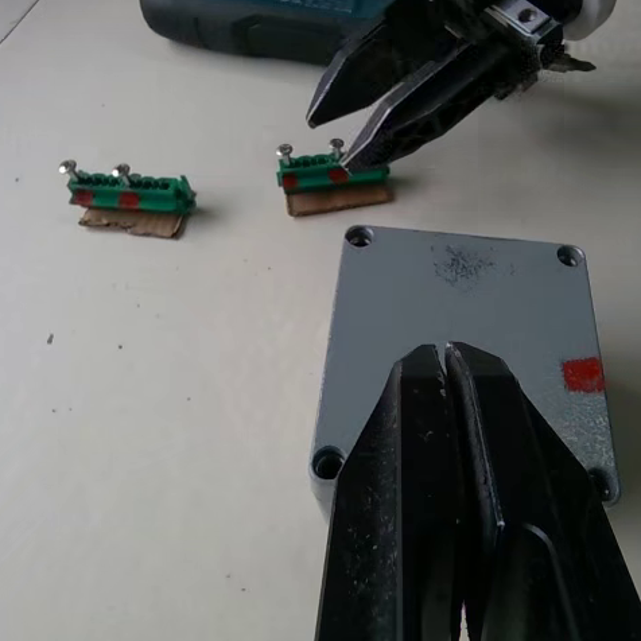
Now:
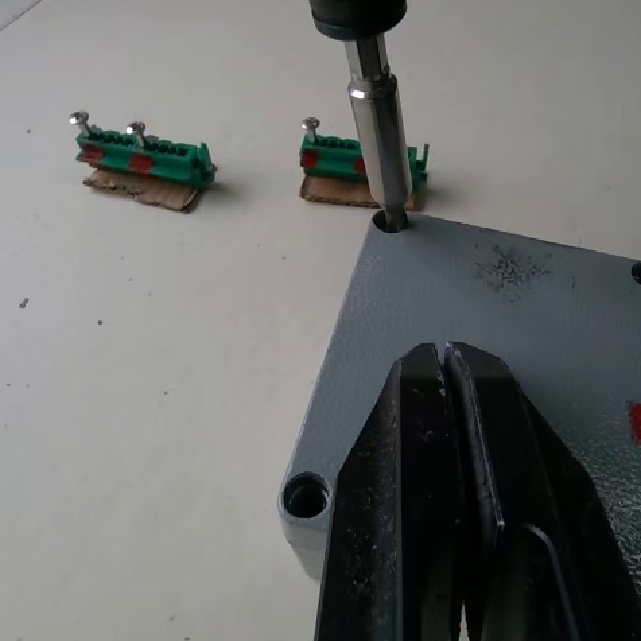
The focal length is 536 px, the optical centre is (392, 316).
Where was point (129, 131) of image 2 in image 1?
[115, 173]
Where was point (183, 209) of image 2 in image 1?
[173, 235]
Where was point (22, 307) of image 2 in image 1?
[49, 343]
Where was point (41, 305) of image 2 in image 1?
[63, 336]
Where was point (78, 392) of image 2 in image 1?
[112, 407]
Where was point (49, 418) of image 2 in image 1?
[91, 432]
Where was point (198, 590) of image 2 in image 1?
[243, 552]
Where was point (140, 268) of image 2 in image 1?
[145, 293]
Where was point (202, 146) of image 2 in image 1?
[182, 178]
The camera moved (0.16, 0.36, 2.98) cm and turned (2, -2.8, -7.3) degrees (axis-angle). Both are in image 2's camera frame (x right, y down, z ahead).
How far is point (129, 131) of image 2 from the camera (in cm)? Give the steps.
In image 1: (115, 173)
Lens distortion: small
Without the rotation = (115, 173) rotated by (-2, 2.8, 7.3) degrees = (168, 165)
Shift in x = 168 - 129 = 39 px
Pixels from centre = 168 - 392 = -224 px
Depth = (focal length * move right - pixels from centre * move ahead) / shift = (536 * 0.16 - (-224) * 2.98) / 39 = (85.76 - (-667.52)) / 39 = 753.28 / 39 = 19.3 cm
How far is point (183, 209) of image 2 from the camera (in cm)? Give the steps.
In image 1: (173, 235)
Lens distortion: small
Without the rotation = (173, 235) rotated by (-2, 2.8, 7.3) degrees = (215, 230)
Shift in x = 215 - 183 = 32 px
Pixels from centre = 215 - 392 = -177 px
Depth = (focal length * move right - pixels from centre * move ahead) / shift = (536 * 0.16 - (-177) * 2.98) / 32 = (85.76 - (-527.46)) / 32 = 613.22 / 32 = 19.2 cm
